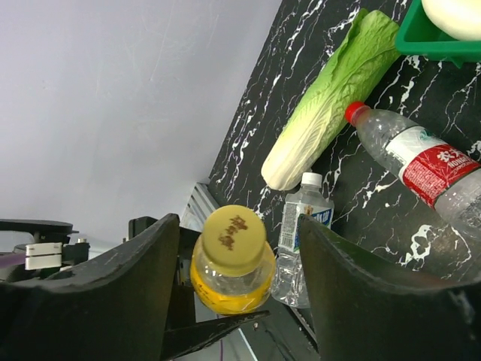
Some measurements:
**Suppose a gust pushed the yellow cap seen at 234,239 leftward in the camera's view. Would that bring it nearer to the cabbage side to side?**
No

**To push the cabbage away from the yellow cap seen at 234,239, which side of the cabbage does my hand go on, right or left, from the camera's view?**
Left

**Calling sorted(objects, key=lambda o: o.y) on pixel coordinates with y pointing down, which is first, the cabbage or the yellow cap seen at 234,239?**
The cabbage

